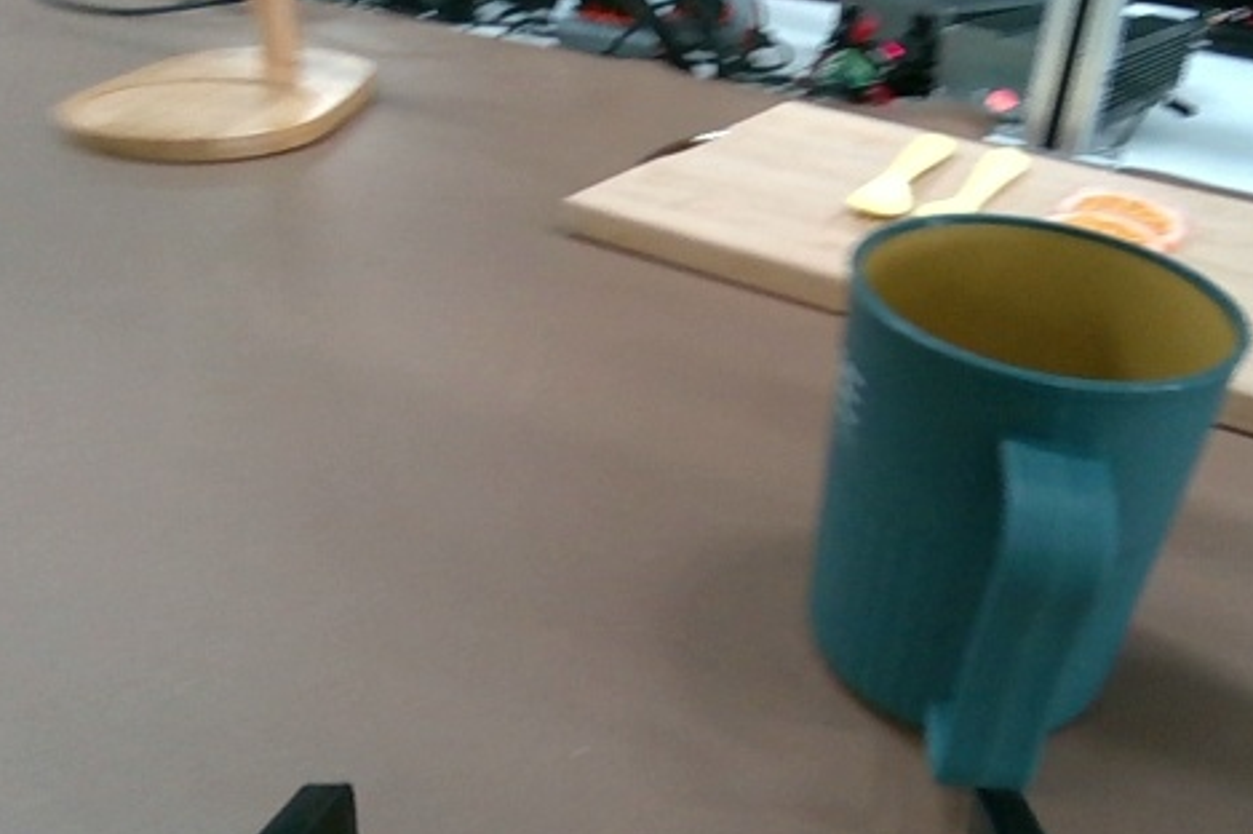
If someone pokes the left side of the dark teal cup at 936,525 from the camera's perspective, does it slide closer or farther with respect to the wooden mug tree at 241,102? Farther.
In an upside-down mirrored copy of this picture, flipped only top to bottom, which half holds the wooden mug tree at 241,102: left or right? Left.
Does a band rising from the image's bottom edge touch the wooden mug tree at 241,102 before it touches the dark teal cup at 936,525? No.
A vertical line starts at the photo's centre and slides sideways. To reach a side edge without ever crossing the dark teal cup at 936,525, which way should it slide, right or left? Left.
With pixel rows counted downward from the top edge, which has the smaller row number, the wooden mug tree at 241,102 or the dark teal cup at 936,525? The wooden mug tree.
